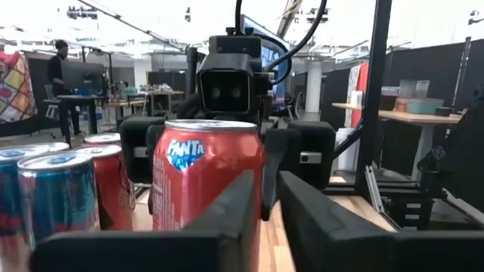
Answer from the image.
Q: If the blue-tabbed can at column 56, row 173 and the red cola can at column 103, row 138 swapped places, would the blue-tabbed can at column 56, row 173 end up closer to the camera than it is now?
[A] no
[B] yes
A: [A]
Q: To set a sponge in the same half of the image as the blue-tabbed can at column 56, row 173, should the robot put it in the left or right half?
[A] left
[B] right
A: [A]
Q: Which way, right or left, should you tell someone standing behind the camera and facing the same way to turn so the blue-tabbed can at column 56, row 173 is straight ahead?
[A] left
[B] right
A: [A]
